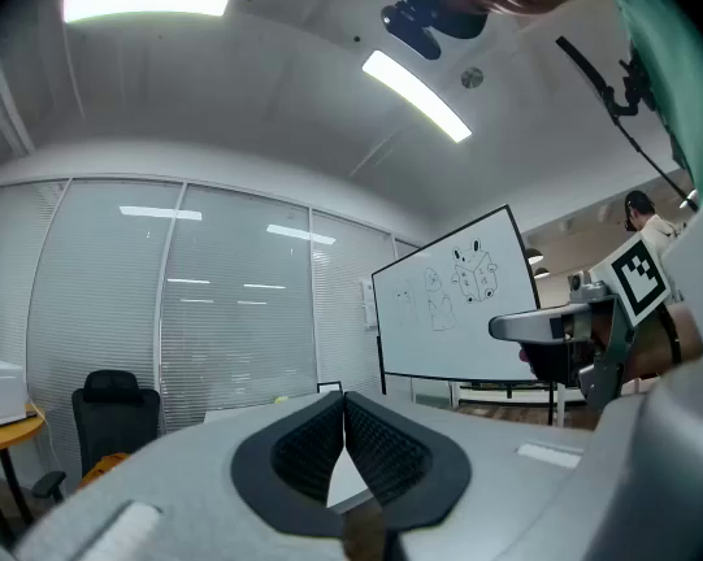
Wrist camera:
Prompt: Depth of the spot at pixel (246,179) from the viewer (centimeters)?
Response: 156.3

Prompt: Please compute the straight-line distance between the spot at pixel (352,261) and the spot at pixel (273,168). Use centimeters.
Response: 126.7

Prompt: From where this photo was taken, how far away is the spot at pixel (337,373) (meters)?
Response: 1.501

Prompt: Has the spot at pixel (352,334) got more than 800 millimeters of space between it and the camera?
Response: yes

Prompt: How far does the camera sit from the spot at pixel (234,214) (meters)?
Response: 1.407

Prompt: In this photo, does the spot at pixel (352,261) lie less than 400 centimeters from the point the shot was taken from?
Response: yes

